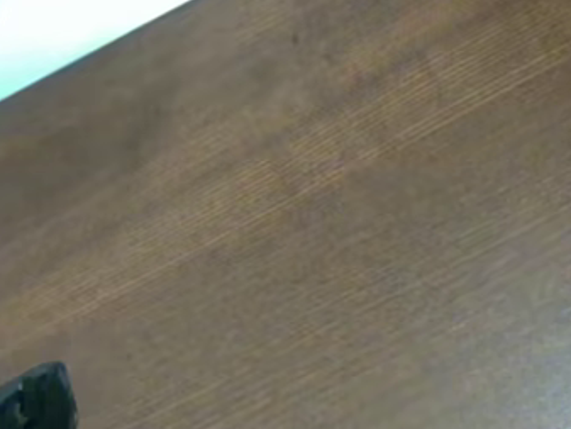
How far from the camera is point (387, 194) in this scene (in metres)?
0.317

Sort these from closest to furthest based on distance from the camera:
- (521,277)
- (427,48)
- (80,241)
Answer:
1. (521,277)
2. (427,48)
3. (80,241)

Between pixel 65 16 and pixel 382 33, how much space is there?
19.7 centimetres

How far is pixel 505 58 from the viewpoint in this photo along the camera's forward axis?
31.4cm

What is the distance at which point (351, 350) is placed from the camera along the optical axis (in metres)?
0.311

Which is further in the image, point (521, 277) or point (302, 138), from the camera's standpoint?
point (302, 138)

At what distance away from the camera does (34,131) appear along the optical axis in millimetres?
364

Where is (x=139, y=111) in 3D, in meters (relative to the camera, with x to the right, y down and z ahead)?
(-0.090, -0.065, 0.352)

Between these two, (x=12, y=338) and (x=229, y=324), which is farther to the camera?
(x=12, y=338)

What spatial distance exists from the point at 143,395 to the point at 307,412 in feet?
0.315

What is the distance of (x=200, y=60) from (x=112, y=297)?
15.5 cm

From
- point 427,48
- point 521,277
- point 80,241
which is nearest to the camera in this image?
point 521,277

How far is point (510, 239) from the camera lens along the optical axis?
0.988ft

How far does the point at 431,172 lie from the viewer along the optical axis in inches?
12.36

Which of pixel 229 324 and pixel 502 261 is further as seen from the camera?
pixel 229 324

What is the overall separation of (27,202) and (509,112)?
0.982 feet

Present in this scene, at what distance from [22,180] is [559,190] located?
0.326 m

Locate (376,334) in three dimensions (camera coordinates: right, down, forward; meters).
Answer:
(0.052, 0.068, 0.309)

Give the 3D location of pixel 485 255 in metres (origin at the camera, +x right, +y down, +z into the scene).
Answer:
(0.114, 0.023, 0.303)

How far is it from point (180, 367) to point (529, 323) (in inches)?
7.85

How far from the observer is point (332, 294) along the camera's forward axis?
316mm

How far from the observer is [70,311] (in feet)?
1.130

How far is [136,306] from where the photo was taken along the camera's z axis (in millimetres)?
337
